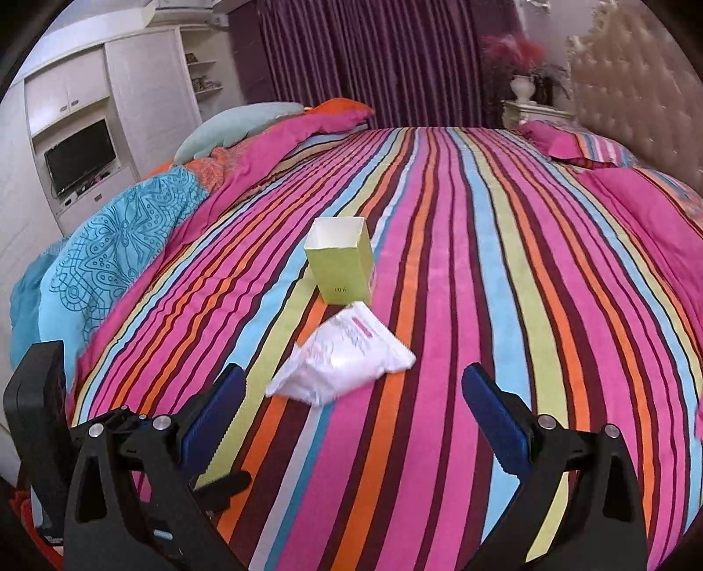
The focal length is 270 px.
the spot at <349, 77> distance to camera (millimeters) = 2003
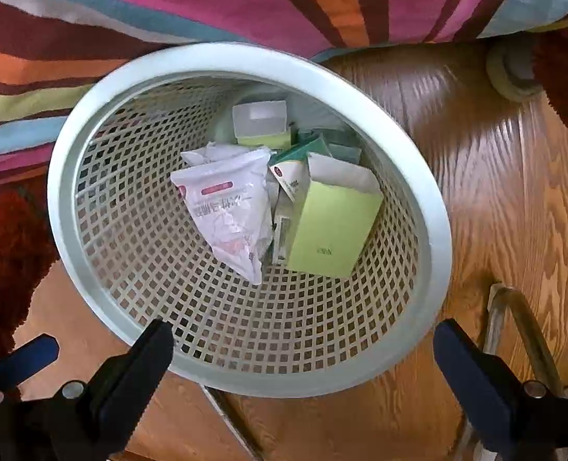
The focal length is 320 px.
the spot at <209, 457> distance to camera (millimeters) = 705
